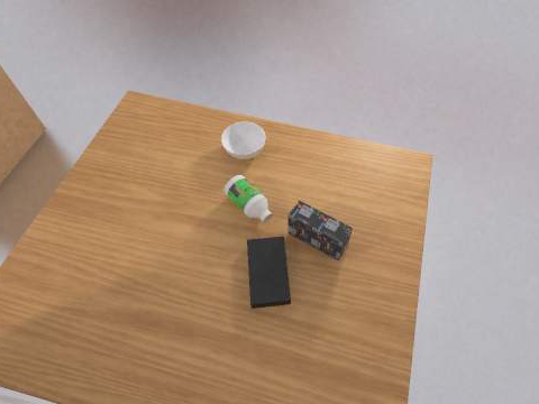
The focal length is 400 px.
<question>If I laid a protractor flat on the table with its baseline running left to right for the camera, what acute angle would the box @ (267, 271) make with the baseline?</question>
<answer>~86 deg</answer>
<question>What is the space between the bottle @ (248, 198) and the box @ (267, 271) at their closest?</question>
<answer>~0.044 m</answer>
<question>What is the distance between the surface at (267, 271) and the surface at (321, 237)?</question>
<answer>~0.148 m</answer>
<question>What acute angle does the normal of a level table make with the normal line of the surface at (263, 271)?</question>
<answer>~0 deg</answer>
